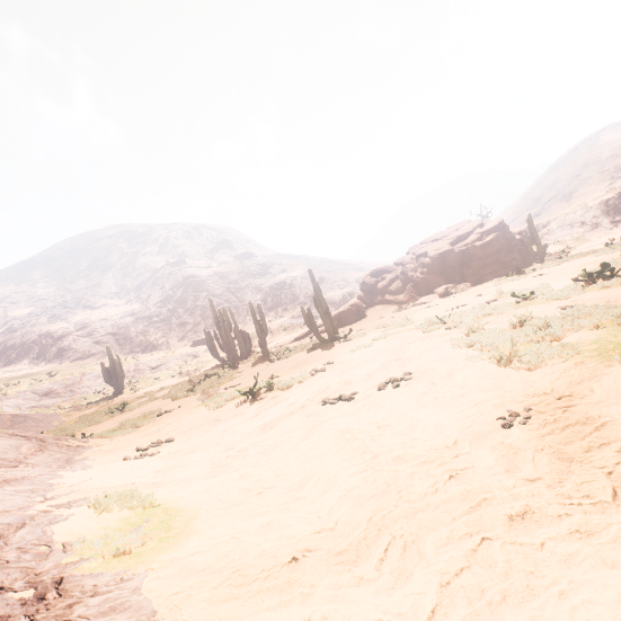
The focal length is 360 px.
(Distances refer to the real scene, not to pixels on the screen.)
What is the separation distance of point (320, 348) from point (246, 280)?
175 ft

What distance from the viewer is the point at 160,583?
8.01 ft

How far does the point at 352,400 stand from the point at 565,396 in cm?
328

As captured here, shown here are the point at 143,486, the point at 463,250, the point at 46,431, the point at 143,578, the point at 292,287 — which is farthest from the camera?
the point at 292,287

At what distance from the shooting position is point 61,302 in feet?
242

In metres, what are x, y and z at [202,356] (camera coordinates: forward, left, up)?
(41.13, 12.37, -5.32)

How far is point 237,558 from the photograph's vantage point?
272 centimetres

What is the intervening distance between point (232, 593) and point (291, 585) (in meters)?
0.39

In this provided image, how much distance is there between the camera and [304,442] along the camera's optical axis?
16.2ft

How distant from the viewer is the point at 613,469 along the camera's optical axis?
244cm

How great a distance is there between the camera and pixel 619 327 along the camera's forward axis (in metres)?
5.41

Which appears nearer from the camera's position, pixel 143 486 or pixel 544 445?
pixel 544 445

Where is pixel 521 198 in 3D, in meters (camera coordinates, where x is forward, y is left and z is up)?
(79.67, -46.39, 24.49)

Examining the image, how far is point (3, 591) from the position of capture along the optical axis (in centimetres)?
229

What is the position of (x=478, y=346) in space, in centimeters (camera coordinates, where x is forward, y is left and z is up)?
(687, -319, -69)

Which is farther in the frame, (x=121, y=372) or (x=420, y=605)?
(x=121, y=372)

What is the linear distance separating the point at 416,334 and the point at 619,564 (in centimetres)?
1010

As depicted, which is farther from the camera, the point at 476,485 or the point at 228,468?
the point at 228,468

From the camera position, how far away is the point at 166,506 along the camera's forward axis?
12.6 ft

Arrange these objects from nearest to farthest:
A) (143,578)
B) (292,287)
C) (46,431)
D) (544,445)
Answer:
(143,578) → (544,445) → (46,431) → (292,287)

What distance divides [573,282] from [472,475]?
1117cm

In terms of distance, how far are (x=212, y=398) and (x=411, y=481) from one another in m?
9.76

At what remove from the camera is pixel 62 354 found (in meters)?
55.4
